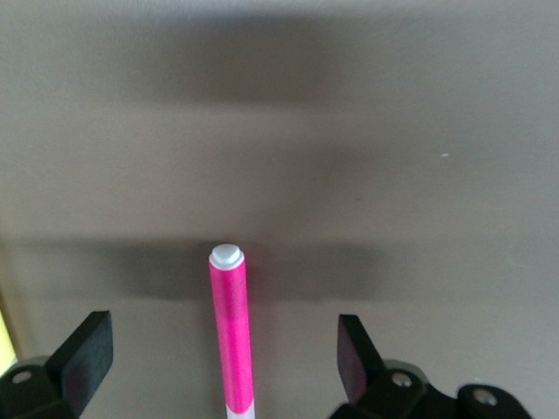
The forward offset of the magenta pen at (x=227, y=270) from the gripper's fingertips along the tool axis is 0.008 meters.
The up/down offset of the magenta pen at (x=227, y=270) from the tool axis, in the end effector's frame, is 0.020 meters up.
